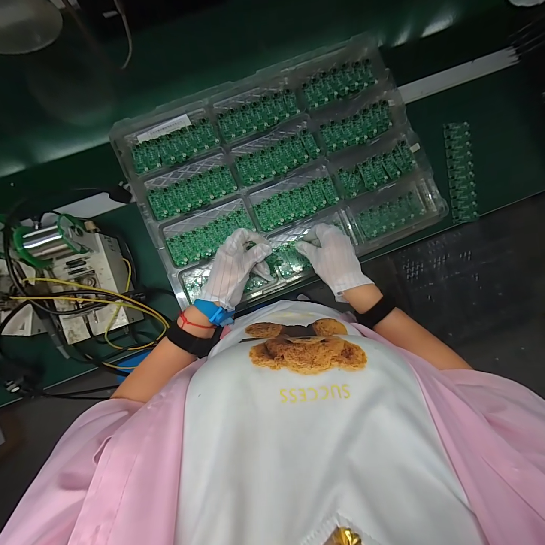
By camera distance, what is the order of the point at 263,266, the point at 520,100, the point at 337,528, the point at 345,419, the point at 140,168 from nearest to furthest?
the point at 337,528
the point at 345,419
the point at 263,266
the point at 140,168
the point at 520,100

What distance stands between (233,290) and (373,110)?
470 mm

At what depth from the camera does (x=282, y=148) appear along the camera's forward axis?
505 millimetres

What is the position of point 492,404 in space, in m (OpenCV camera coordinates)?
(0.215, 0.129, 0.249)

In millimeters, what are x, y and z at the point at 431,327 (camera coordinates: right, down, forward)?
(534, 184, 860)

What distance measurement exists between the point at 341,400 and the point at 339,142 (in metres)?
0.488

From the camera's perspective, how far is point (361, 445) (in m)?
0.164

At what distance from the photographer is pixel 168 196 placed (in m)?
0.490

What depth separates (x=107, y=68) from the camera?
25.93 inches

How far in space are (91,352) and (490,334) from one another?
44.32 inches

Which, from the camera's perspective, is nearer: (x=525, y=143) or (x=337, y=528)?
(x=337, y=528)

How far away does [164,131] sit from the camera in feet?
1.635

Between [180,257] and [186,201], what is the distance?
0.358ft

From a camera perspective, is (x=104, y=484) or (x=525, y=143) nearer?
(x=104, y=484)

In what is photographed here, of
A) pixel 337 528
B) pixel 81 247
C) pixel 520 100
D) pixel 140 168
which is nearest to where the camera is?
pixel 337 528

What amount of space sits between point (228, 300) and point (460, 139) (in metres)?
0.643

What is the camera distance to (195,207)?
0.494 meters

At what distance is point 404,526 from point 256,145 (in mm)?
542

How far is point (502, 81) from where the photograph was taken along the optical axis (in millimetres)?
654

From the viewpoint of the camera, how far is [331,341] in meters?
0.232

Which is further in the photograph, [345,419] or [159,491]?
[345,419]

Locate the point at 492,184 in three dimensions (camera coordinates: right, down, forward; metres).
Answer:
(0.630, -0.251, 0.730)

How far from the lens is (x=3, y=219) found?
42.6 cm
